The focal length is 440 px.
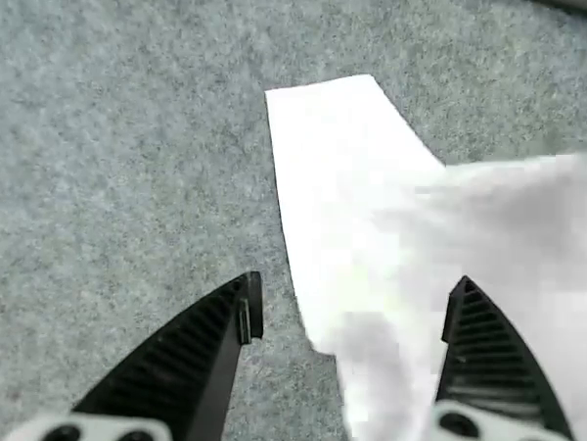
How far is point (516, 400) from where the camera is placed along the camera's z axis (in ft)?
0.27

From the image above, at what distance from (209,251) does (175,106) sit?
6.0cm

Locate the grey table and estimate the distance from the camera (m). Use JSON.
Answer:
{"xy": [95, 129], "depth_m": 0.172}

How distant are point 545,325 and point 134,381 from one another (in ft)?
0.57

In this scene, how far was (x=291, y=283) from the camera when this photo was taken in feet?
0.62

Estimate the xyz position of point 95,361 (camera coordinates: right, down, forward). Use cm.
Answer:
(-8.6, 6.1, 19.3)

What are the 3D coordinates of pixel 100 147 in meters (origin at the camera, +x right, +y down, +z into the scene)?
(-0.076, -0.029, 0.174)

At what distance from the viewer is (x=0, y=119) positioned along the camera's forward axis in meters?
0.17

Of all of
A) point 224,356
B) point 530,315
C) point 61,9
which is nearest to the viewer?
point 224,356

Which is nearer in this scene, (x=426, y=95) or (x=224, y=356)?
(x=224, y=356)

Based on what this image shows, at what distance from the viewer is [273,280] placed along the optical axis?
18.8cm

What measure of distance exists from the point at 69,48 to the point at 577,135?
20.0 cm

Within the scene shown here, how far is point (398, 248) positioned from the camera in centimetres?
18.7

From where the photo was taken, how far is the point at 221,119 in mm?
173

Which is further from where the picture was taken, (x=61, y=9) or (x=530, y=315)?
(x=530, y=315)

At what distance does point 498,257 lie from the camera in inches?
7.47

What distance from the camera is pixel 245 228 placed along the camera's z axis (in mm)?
183

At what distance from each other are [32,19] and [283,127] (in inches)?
4.02
